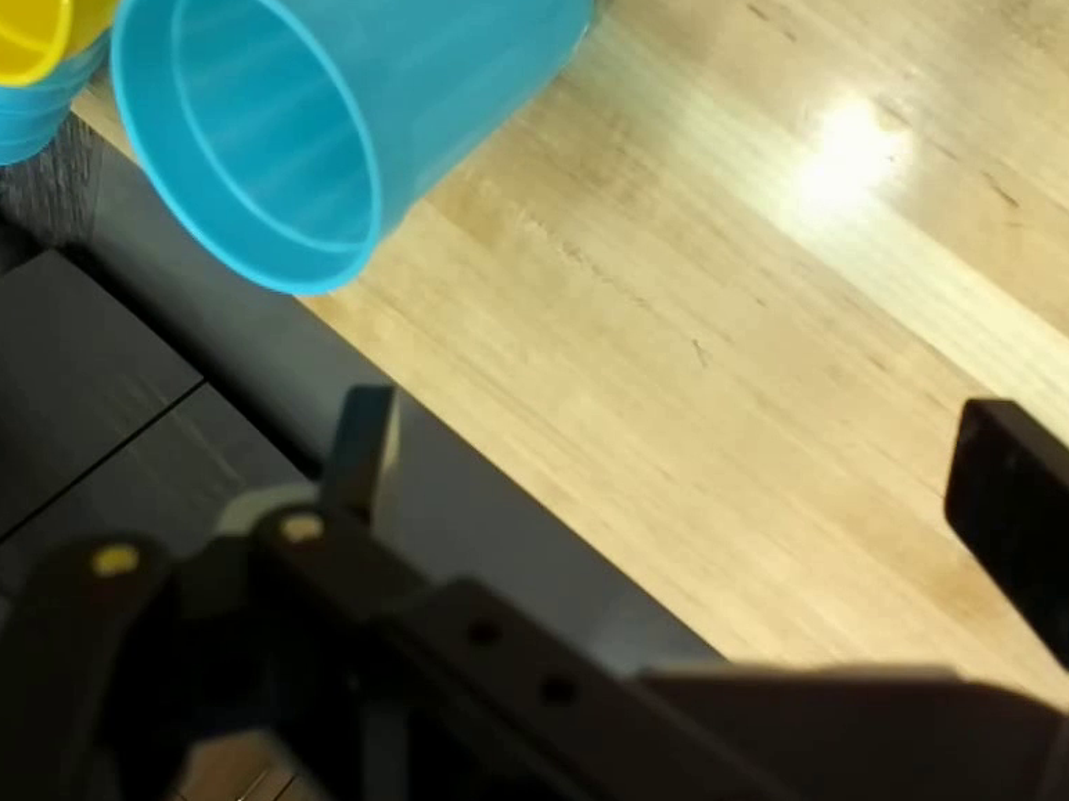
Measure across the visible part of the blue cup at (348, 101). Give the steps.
Real span ≈ 11.6 cm
Edge pixels: (139, 156), (576, 43)
Span in pixels = √((576 - 139)² + (156 - 43)²) = 451 px
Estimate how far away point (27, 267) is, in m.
2.34
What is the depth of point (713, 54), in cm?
27.4
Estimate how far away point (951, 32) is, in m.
0.24
